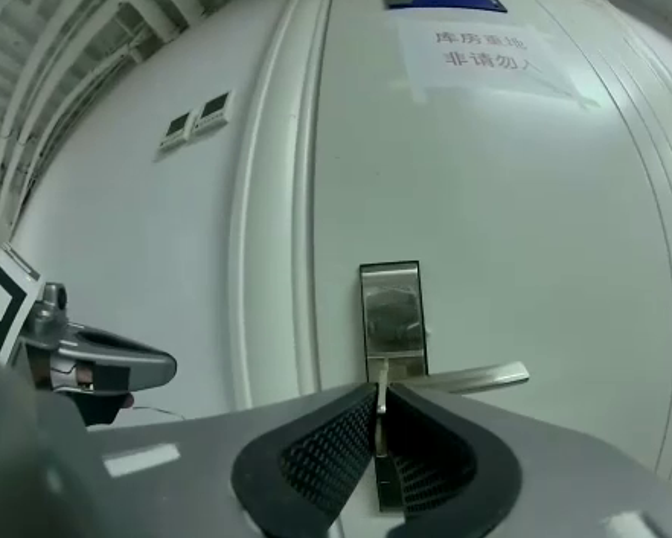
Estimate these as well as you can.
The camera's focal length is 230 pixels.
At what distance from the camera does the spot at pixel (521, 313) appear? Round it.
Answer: 8 inches
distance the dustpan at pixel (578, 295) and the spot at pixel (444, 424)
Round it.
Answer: No dustpan visible
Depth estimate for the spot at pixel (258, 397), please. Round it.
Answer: 10 inches
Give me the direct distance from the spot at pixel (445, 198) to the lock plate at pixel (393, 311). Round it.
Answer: 6 inches
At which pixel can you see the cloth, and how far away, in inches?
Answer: Not in view
